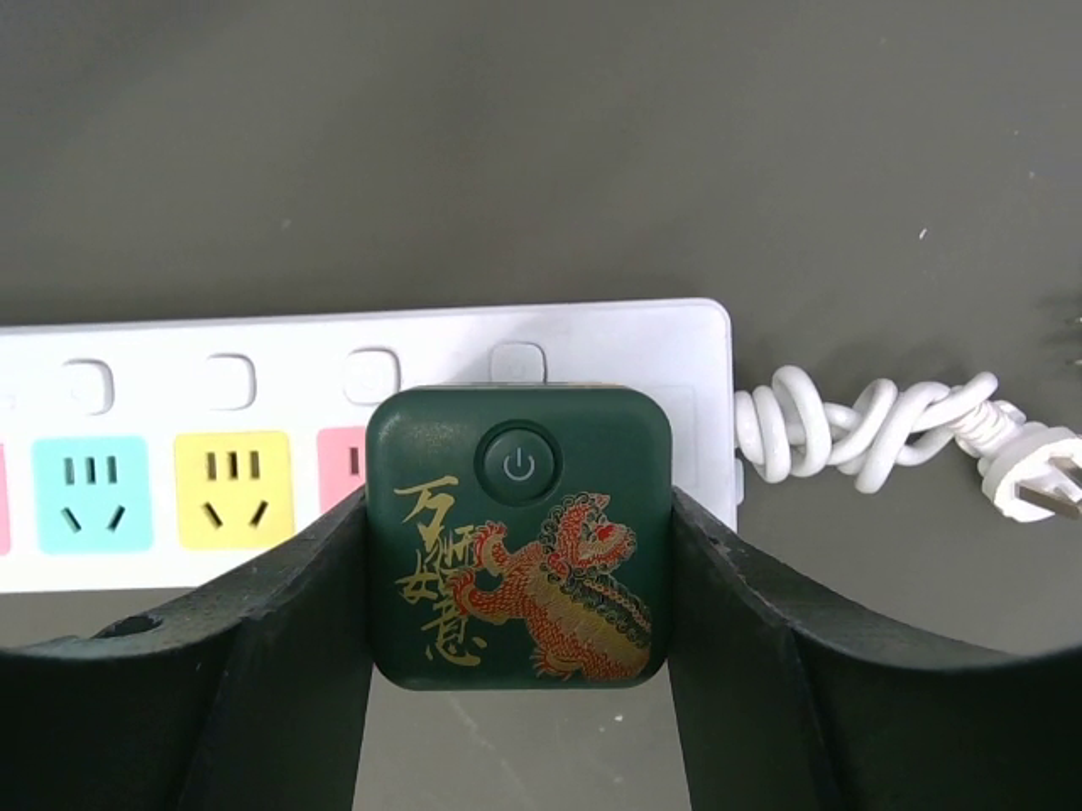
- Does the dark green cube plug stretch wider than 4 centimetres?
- Yes.
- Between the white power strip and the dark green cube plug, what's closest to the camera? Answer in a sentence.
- Out of the white power strip and the dark green cube plug, closest to the camera is the dark green cube plug.
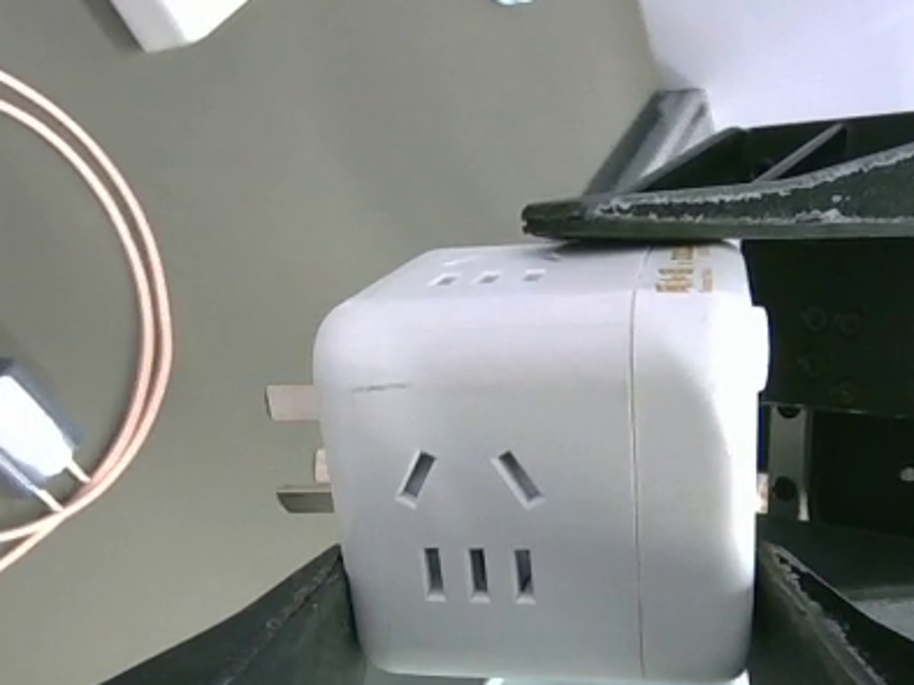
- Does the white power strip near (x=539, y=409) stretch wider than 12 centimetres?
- No.
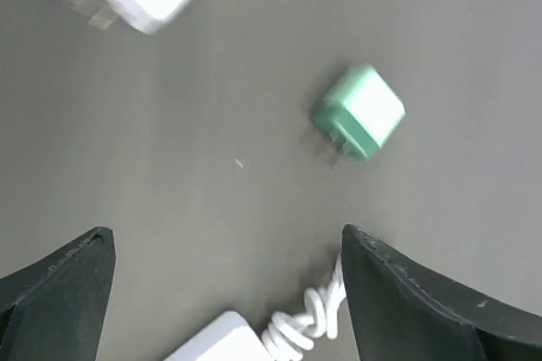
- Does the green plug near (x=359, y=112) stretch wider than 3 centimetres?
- Yes.
